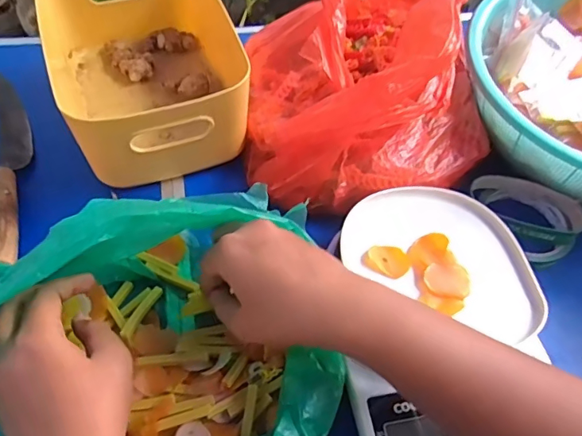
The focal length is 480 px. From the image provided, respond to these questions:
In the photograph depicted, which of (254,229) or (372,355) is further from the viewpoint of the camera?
(254,229)

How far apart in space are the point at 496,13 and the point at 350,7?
0.157 meters

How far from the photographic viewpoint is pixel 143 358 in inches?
13.81

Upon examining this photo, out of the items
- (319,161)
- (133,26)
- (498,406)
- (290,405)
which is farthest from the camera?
(133,26)

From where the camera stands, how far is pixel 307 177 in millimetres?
431

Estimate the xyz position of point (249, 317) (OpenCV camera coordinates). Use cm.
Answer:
(-2.6, 6.3, 29.9)

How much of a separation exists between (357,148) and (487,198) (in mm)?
152

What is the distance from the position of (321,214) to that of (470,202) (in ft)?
0.430

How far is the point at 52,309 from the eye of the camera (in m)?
0.292

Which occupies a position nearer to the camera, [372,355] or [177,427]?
[372,355]

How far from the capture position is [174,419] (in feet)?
1.077

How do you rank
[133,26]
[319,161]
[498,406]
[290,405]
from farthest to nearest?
[133,26]
[319,161]
[290,405]
[498,406]

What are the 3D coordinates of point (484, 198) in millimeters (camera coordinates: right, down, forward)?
(192, -18, 487)

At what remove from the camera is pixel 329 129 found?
396mm

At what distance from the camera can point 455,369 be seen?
0.268 m

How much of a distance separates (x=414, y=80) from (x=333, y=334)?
0.686 feet

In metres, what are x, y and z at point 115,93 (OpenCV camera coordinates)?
(-0.195, -0.138, 0.536)

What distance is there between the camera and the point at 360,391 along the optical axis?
0.344 m

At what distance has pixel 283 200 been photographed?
447 millimetres

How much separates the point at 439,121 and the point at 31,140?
404 millimetres

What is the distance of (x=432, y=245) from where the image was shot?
39.6 centimetres

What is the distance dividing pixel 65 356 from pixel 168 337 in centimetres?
9.9

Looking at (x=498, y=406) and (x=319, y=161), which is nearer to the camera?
(x=498, y=406)
